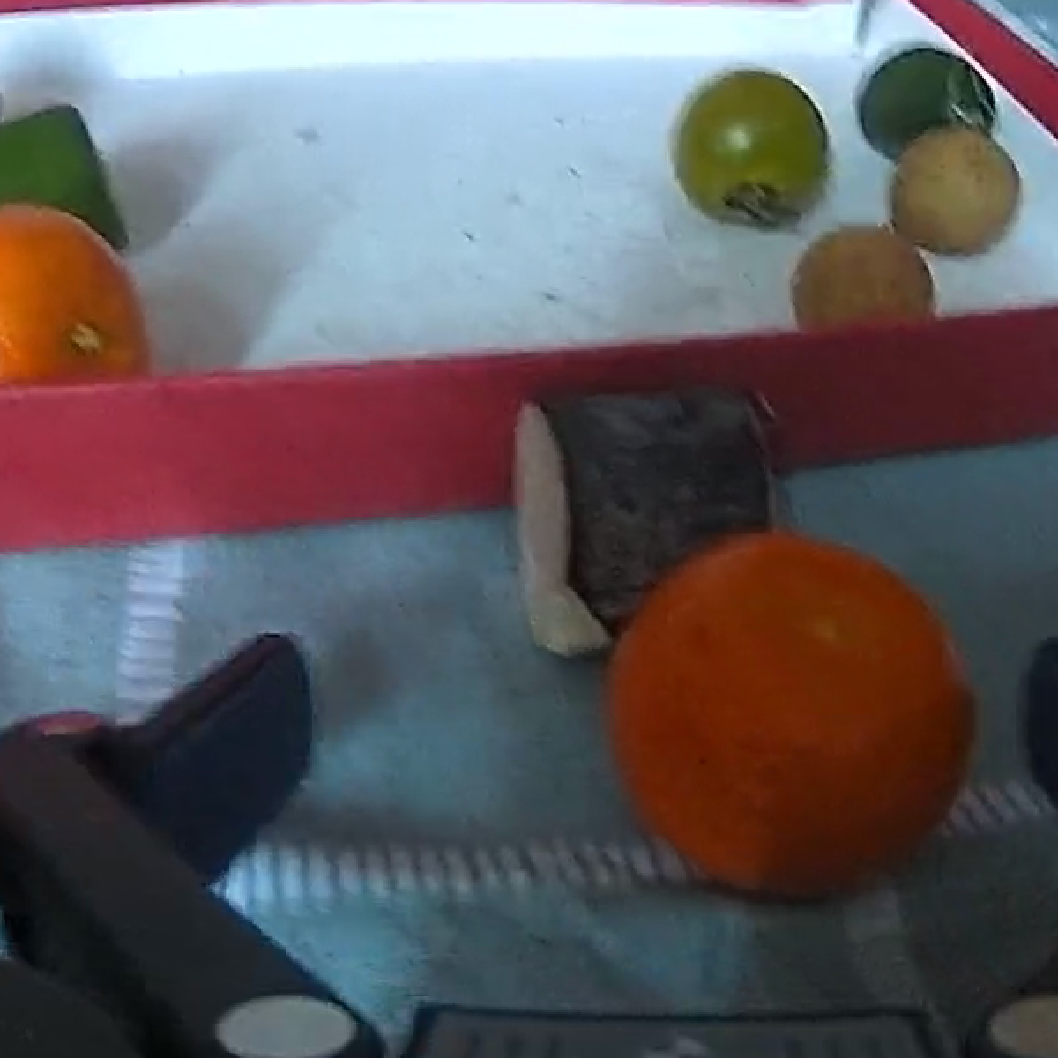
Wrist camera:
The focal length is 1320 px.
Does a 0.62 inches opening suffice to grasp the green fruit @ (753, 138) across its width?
No.

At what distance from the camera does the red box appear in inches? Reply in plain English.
It's roughly 14 inches from the lens.

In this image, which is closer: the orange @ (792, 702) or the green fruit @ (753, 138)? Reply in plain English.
Should be the orange.

